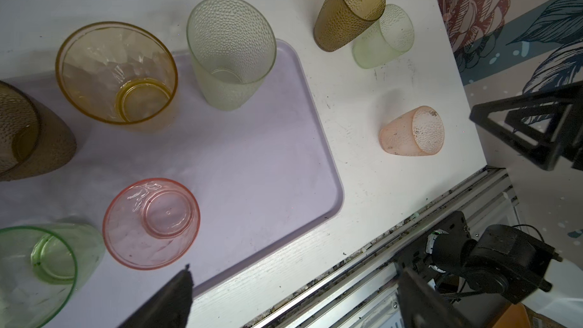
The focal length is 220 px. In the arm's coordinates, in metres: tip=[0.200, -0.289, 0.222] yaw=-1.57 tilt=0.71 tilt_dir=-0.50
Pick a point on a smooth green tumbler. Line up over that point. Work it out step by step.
Smooth green tumbler: at (43, 258)
Going straight down, the gripper lands at: (232, 220)
Gap right in the image ~ -0.181 m
Gap up in the image ~ -0.026 m
Image right, in the arm's axes = (cos(yaw), sin(yaw)) = (cos(-1.57), sin(-1.57)) = (0.001, -1.000)
Image up, in the arm's axes = (-sin(yaw), cos(yaw)) = (1.000, 0.001)
Move = gap right * image right + gap up * image up = -0.181 * (0.001, -1.000) + (-0.026) * (1.000, 0.001) = (-0.026, 0.181) m
Goal = tip + move = (0.200, -0.289) + (-0.026, 0.181) = (0.174, -0.108) m
Length of the move = sqrt((-0.026)**2 + 0.181**2) = 0.183 m
Lined up before moving (within 0.02 m)? 0.183 >= 0.02, so no
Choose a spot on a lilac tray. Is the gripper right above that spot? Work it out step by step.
Lilac tray: at (252, 160)
Going straight down, the gripper lands at: (232, 220)
Gap right in the image ~ 0.024 m
Gap up in the image ~ 0.075 m
Image right, in the arm's axes = (cos(yaw), sin(yaw)) = (cos(-1.57), sin(-1.57)) = (0.001, -1.000)
Image up, in the arm's axes = (-sin(yaw), cos(yaw)) = (1.000, 0.001)
Move = gap right * image right + gap up * image up = 0.024 * (0.001, -1.000) + 0.075 * (1.000, 0.001) = (0.075, -0.024) m
Goal = tip + move = (0.200, -0.289) + (0.075, -0.024) = (0.275, -0.313) m
Length of the move = sqrt(0.075**2 + (-0.024)**2) = 0.079 m
Lined up (within 0.02 m)? 0.079 >= 0.02, so no
